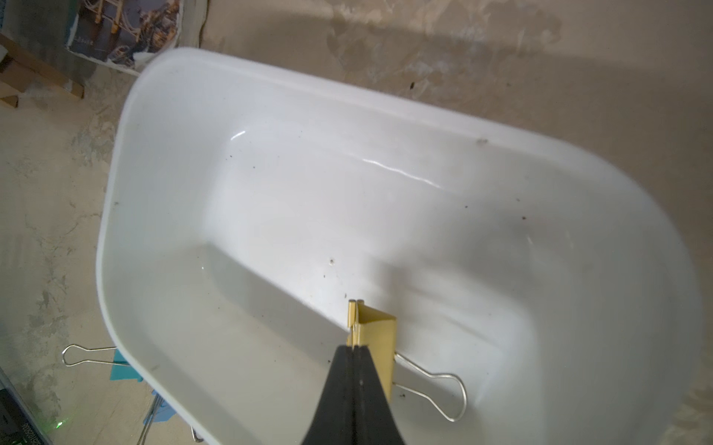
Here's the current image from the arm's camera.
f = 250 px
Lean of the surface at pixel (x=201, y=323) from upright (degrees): 4°
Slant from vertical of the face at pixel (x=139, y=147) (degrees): 13°
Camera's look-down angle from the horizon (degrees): 70°
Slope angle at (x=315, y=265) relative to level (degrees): 0°
